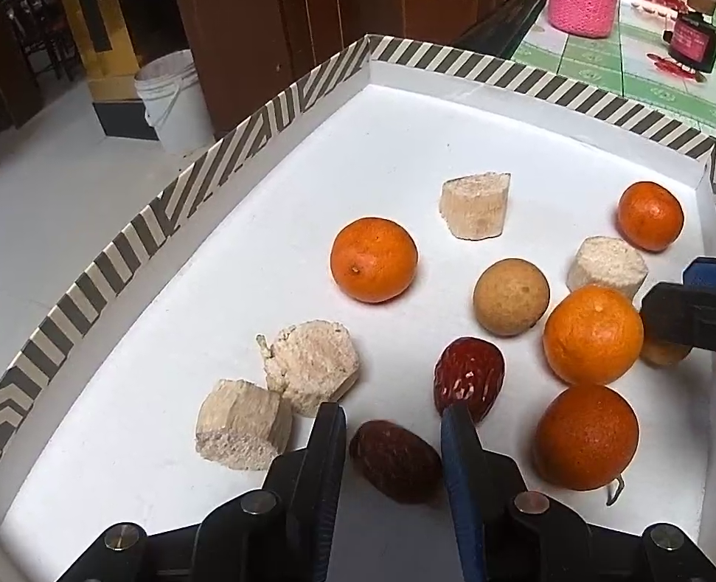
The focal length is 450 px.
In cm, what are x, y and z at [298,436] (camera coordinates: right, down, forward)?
(-1.9, 4.5, 13.6)

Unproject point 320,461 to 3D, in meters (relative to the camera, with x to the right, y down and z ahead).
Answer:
(-0.008, 0.037, 0.093)

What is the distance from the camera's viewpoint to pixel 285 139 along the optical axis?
0.22m

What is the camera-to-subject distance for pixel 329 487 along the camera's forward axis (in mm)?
90

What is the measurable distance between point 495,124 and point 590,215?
8.5cm

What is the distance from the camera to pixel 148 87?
4.962ft

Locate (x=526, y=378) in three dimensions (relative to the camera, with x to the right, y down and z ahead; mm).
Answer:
(57, 29, 143)

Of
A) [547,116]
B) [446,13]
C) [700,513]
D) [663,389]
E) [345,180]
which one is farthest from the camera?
[446,13]

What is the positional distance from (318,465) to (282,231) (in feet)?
0.40

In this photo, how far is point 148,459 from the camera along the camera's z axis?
13.1cm

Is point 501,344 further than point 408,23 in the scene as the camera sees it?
No

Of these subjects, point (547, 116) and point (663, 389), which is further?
point (547, 116)

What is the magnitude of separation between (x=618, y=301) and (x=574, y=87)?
0.506 ft

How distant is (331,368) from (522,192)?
0.13 metres

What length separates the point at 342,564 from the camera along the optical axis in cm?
11.2

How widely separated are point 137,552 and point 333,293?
0.12 meters

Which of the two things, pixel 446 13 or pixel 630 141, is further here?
pixel 446 13

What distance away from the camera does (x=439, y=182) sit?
0.695ft

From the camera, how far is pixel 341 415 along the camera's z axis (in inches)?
4.55

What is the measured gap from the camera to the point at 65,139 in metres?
2.08

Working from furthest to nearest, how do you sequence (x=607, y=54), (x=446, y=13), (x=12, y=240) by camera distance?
(x=12, y=240) > (x=446, y=13) > (x=607, y=54)

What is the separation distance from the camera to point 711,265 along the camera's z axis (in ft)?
0.41

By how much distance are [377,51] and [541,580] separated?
28.2cm
